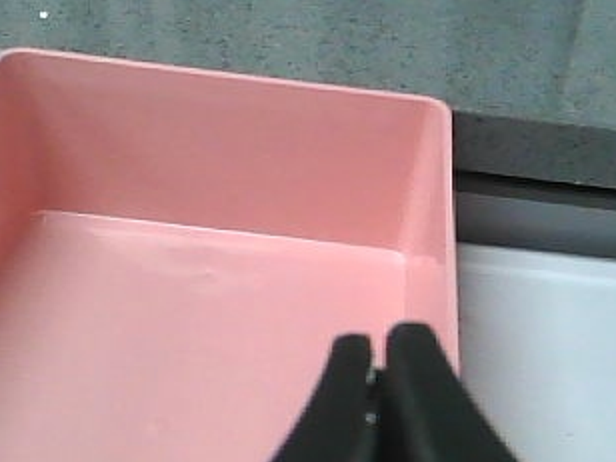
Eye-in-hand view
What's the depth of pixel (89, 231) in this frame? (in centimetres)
I'd estimate 57 cm.
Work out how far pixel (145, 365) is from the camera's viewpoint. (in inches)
Looks like 19 in.
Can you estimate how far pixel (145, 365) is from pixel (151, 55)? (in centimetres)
They're about 18 cm apart.
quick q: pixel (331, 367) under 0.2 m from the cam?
yes
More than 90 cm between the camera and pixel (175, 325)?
no
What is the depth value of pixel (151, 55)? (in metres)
Roughly 0.56 m.
